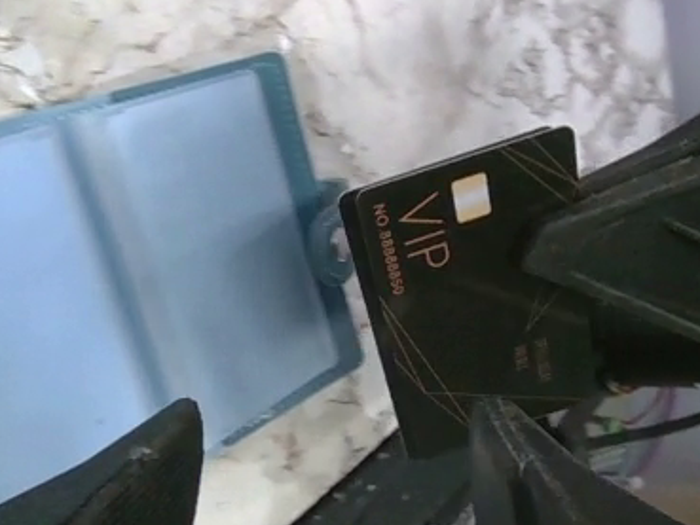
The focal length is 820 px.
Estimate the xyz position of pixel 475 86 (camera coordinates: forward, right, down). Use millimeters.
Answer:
(393, 60, -83)

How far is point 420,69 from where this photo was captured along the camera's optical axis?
1.162ft

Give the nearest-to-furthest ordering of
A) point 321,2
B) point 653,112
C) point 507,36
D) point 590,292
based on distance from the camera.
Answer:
point 590,292
point 321,2
point 507,36
point 653,112

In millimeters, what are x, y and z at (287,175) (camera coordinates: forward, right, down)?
(250, -19, -26)

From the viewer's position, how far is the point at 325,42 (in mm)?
300

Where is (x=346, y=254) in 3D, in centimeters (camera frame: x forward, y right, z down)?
(24.5, -0.1, -0.2)

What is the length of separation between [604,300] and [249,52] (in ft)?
0.443

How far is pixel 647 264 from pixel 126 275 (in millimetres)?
130

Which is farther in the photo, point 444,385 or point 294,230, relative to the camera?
point 294,230

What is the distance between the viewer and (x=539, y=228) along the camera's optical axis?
0.642ft

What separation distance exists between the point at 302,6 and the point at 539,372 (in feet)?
0.505

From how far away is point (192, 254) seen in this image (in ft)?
0.740

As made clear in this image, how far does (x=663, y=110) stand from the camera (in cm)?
65.8

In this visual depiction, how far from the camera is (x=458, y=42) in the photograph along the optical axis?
38.3 centimetres

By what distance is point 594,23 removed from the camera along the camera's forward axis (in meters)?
0.531

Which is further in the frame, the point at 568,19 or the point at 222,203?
the point at 568,19

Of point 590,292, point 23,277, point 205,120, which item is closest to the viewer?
point 23,277

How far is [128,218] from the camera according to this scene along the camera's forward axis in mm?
210

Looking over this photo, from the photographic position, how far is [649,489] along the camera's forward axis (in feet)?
1.892

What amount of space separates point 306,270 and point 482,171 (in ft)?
0.272

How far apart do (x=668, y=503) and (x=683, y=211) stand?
0.496 metres

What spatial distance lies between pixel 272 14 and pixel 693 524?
59.2cm

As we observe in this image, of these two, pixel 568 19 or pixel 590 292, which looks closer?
pixel 590 292
